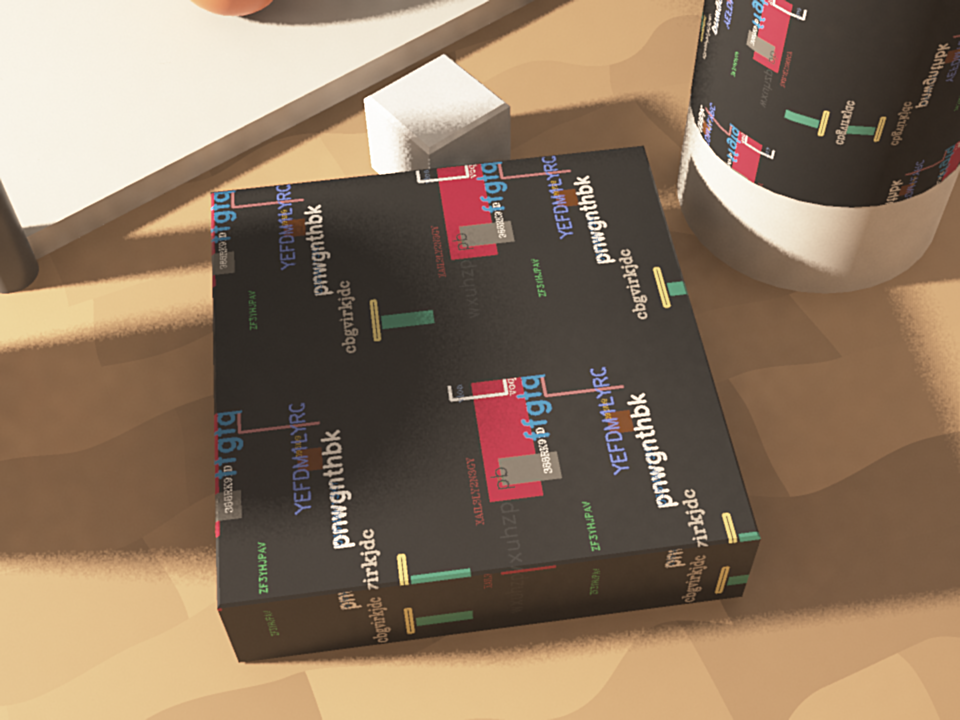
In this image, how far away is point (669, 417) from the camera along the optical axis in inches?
13.80

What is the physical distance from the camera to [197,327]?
415 millimetres

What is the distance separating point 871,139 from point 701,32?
62 millimetres

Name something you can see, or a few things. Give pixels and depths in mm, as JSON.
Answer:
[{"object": "cube", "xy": [436, 121], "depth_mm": 420}]

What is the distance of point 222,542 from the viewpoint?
330 mm

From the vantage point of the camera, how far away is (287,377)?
0.360 meters

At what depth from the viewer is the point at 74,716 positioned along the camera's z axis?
339mm

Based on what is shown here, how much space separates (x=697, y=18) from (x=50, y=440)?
0.285 m

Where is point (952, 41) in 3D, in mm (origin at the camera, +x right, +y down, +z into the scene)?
(123, -83, 339)

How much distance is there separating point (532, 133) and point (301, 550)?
0.650 ft

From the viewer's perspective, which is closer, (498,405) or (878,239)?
(498,405)

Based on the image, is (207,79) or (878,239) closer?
(878,239)

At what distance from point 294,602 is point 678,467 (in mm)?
105

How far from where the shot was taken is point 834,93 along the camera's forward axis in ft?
1.161

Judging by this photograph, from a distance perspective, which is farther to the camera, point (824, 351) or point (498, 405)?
point (824, 351)

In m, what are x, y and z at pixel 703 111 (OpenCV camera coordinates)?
(0.068, -0.076, 0.399)

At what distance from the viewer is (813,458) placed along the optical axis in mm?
382

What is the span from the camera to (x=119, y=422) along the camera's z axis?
394mm
